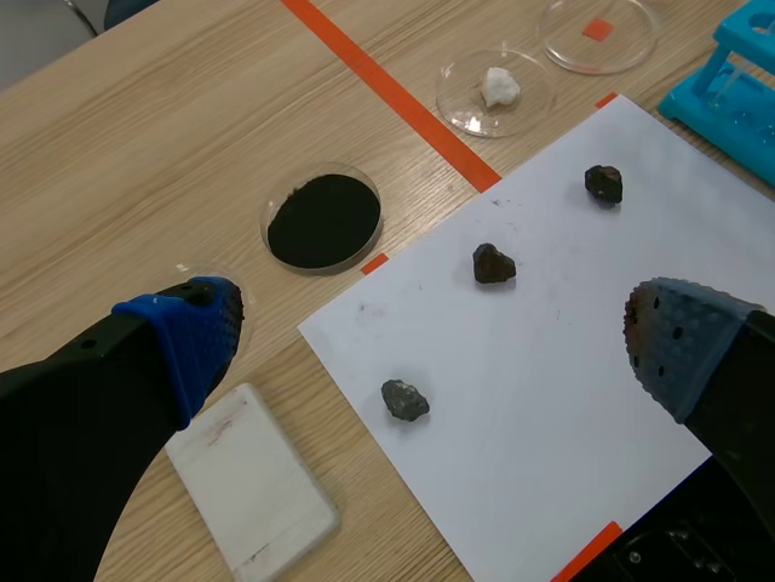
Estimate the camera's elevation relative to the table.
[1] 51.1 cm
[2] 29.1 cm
2
